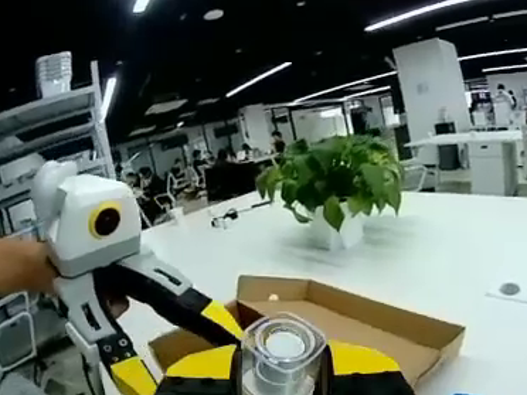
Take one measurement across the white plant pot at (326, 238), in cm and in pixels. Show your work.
Actual span ≈ 14.4 cm
Opposite edges: (310, 231), (363, 222)
Apparent span = √((363 − 310)² + (231 − 222)²) = 54 px
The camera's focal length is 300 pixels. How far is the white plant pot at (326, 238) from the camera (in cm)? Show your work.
Depth = focal length × actual span ÷ apparent span = 300 × 14.4 ÷ 54 = 80.0 cm
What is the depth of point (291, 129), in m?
5.72
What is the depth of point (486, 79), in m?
4.77
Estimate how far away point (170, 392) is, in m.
0.07
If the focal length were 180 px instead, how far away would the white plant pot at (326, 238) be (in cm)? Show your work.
Depth = focal length × actual span ÷ apparent span = 180 × 14.4 ÷ 54 = 48.0 cm
